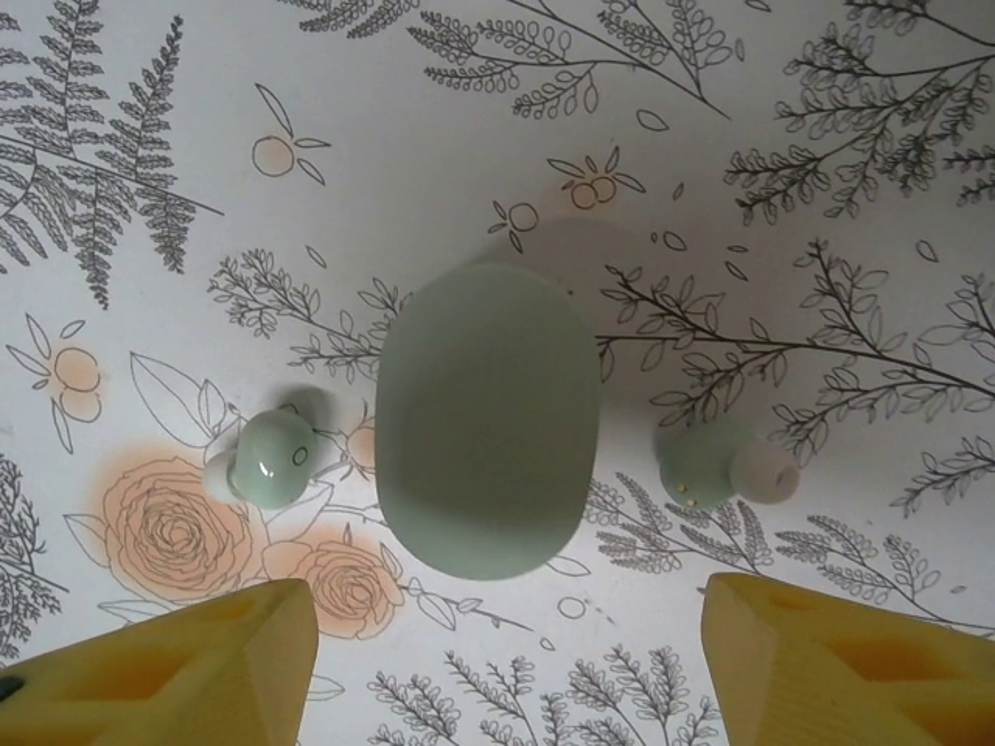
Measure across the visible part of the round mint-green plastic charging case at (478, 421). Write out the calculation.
Real span ≈ 3.8 cm
Edge pixels: (377, 418), (598, 426)
Apparent span = √((598 − 377)² + (426 − 418)²) = 221 px
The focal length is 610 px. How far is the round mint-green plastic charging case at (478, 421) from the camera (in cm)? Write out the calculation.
Depth = focal length × real span / apparent span = 610 × 3.8 / 221 = 10.5 cm
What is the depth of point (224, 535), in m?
0.144
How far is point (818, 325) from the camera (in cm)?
12.5
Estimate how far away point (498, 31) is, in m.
0.115
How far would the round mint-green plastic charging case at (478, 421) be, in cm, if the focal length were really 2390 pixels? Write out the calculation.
Depth = focal length × real span / apparent span = 2390 × 3.8 / 221 = 41.1 cm
